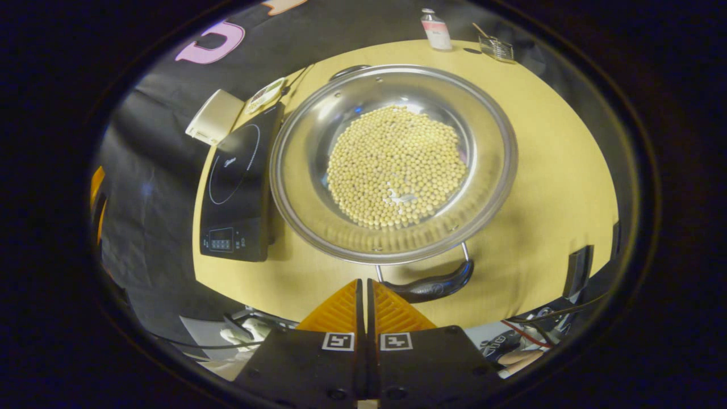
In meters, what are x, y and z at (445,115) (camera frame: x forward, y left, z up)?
(0.200, -0.111, 0.145)

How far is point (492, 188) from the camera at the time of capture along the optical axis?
14.3 centimetres

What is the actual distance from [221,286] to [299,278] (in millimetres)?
309

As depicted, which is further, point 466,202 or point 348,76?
point 348,76

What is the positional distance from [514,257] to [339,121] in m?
0.323

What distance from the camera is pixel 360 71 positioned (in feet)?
0.620

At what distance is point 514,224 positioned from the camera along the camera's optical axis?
165 mm

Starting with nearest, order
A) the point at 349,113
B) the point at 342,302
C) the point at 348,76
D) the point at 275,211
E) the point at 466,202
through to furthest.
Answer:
the point at 342,302 < the point at 466,202 < the point at 348,76 < the point at 349,113 < the point at 275,211

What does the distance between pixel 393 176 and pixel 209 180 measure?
1.398 feet

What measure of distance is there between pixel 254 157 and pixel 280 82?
1.380ft

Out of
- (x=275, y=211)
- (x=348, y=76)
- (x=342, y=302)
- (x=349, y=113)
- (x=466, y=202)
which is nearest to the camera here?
(x=342, y=302)

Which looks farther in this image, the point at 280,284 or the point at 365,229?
the point at 280,284

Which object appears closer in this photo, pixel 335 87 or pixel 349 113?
pixel 335 87

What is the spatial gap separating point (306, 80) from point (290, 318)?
0.667 metres

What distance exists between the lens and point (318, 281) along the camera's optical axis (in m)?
0.244

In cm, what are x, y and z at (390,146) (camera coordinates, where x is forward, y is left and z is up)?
(22.9, -3.6, 9.6)

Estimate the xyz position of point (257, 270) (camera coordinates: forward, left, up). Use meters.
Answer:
(0.290, 0.206, -0.134)

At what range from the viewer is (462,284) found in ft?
0.482

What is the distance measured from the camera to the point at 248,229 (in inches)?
8.95

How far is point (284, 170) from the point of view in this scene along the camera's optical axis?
0.210 m

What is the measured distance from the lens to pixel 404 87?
7.93 inches

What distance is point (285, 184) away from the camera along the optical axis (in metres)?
0.204
